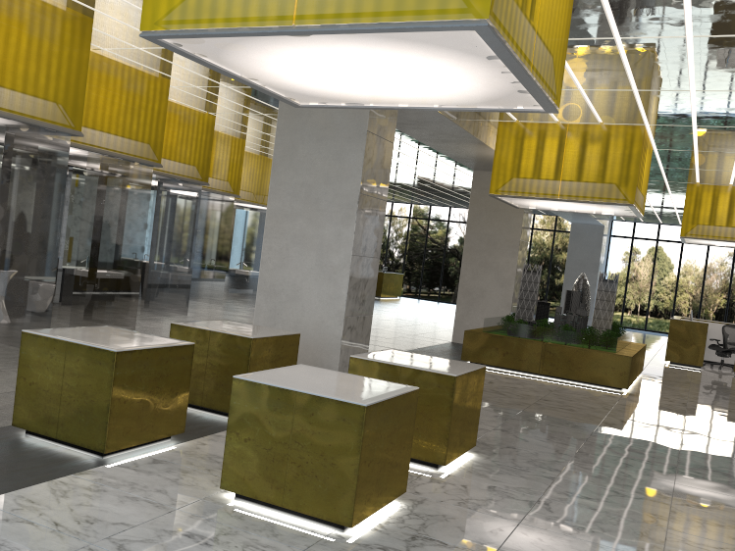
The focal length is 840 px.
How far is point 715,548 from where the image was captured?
8.94 m

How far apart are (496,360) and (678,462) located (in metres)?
8.29

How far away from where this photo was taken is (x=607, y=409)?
17.4 m

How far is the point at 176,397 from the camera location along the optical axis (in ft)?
30.3

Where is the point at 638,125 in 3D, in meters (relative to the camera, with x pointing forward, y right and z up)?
(20.01, 5.75, 3.28)

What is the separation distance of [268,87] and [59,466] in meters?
4.73

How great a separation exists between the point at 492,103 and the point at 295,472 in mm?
4498

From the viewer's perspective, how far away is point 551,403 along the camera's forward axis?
17.1 meters

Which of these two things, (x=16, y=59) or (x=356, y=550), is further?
(x=16, y=59)

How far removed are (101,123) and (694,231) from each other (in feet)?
67.6

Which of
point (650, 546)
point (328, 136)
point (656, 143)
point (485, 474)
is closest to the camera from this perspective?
point (650, 546)

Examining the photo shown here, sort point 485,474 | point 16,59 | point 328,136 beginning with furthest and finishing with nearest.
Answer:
point 328,136 → point 16,59 → point 485,474

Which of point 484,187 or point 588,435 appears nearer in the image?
point 588,435

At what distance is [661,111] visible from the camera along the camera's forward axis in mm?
18209

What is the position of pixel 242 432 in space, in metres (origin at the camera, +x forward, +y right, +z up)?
(7.55, -1.13, -1.43)

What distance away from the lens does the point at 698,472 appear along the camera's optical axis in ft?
41.3

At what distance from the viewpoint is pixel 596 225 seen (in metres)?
47.9

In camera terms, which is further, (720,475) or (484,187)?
(484,187)

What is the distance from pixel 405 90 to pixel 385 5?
2493 millimetres

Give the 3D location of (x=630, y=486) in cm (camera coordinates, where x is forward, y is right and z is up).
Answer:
(1101, 304, -253)

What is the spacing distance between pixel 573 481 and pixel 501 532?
2.83m

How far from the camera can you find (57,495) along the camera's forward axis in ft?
22.6

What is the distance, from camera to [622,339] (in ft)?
72.5
